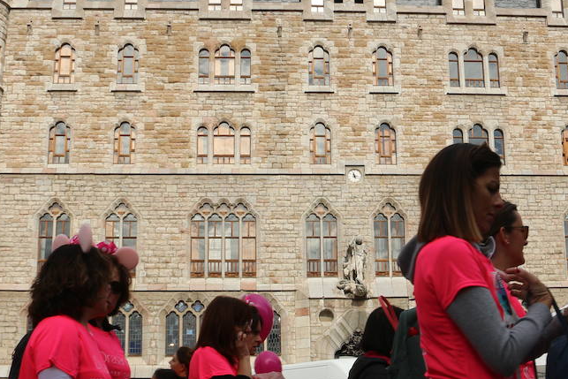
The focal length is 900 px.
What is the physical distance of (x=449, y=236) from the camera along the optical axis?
287 centimetres

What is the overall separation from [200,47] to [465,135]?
8.62 meters

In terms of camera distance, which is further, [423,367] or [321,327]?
[321,327]

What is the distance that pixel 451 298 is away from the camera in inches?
106

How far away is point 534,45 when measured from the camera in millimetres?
28503

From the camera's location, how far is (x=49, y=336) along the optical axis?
3.60 m

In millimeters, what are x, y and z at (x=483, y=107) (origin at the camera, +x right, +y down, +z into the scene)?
(6213, -2558, 27766)

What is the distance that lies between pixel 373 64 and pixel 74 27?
30.5 feet

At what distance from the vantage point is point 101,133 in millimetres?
27356

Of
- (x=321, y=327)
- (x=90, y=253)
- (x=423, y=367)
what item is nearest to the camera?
(x=423, y=367)

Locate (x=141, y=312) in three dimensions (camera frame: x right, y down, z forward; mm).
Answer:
(-4041, 3509, 25938)

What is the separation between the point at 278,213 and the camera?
1052 inches

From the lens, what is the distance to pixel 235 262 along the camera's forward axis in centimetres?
2640

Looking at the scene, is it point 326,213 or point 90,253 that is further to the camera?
point 326,213

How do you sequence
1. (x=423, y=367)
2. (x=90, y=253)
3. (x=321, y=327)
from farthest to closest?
(x=321, y=327), (x=90, y=253), (x=423, y=367)

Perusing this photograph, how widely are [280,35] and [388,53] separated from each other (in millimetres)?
3429

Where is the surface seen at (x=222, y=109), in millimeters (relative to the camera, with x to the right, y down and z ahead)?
(-1862, -2412, 27673)

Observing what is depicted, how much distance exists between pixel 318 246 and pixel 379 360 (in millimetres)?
21501

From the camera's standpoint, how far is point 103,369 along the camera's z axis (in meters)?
3.71

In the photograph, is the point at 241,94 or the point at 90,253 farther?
the point at 241,94

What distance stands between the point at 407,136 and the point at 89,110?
9.63 m

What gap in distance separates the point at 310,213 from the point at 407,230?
9.75ft

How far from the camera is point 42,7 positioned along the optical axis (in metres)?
28.5
